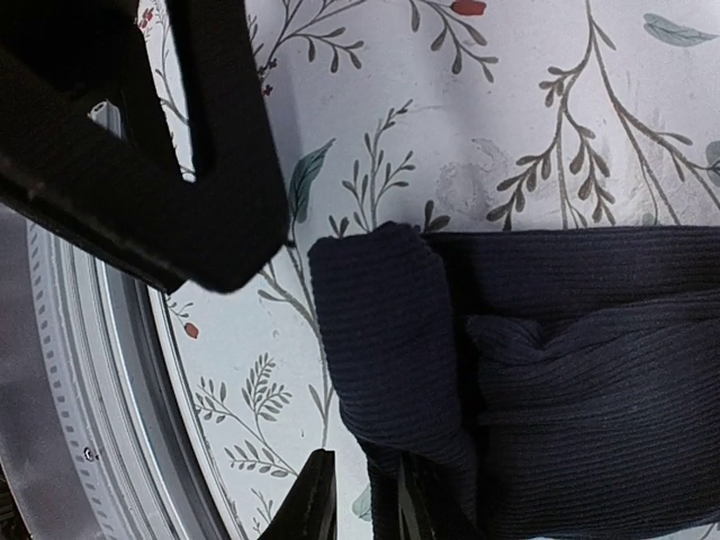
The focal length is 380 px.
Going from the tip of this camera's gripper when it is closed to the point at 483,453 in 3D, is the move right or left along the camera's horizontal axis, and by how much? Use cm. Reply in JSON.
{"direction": "right", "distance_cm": 2.9}

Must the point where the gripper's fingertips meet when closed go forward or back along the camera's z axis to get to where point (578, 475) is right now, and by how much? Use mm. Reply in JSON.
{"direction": "back", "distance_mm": 21}

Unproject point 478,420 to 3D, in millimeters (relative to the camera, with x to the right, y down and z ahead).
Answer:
(28, 37, 85)

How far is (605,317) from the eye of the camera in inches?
2.89

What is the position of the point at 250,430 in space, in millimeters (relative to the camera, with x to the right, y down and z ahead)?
(-43, 62, 133)

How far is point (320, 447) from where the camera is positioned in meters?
0.121

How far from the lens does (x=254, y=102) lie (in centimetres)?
5.1

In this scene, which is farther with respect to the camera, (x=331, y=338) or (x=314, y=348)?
(x=314, y=348)

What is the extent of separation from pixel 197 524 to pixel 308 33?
240mm

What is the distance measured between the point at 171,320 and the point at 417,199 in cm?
11.4

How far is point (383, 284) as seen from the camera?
77mm

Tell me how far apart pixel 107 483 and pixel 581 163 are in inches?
11.60

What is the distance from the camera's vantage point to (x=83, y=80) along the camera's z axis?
7.7 centimetres

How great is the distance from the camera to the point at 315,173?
0.120m

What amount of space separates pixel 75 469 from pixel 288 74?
0.302 m

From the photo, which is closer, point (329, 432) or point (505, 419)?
point (505, 419)

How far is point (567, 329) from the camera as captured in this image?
0.254 ft

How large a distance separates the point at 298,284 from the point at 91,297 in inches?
5.63

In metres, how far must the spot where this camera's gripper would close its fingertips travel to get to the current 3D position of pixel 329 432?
0.029

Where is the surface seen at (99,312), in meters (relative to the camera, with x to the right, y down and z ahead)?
(-0.144, 0.025, 0.176)

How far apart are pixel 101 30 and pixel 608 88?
0.474 ft

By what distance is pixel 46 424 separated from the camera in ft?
0.732

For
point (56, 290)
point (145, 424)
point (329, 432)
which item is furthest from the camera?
point (56, 290)

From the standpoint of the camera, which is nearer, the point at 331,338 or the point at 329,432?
the point at 331,338

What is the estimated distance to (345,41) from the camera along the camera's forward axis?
11.6cm

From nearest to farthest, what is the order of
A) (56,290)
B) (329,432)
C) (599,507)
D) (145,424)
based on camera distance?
(599,507) → (329,432) → (145,424) → (56,290)

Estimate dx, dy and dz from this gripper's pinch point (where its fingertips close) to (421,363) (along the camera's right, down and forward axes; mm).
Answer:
(11, -32, -14)
